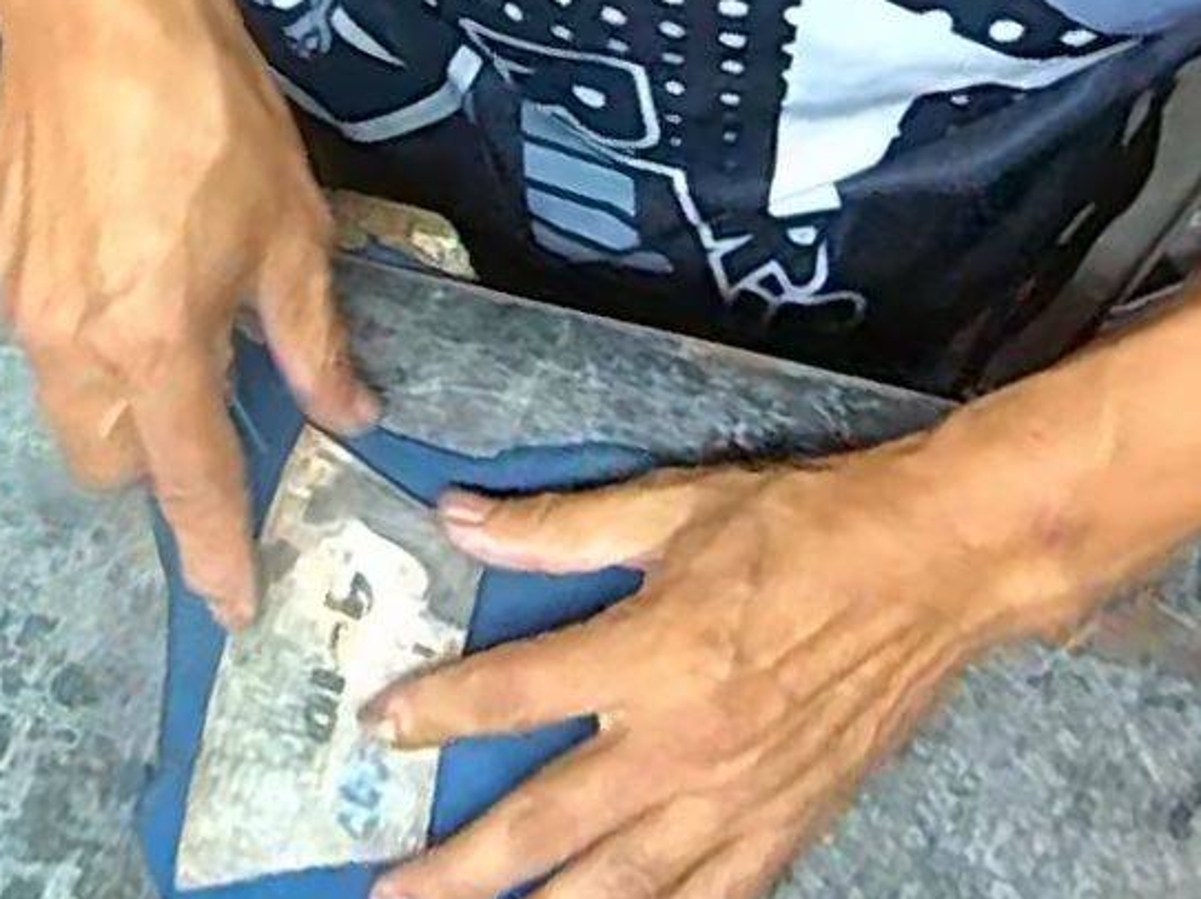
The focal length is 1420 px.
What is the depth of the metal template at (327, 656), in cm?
36.9
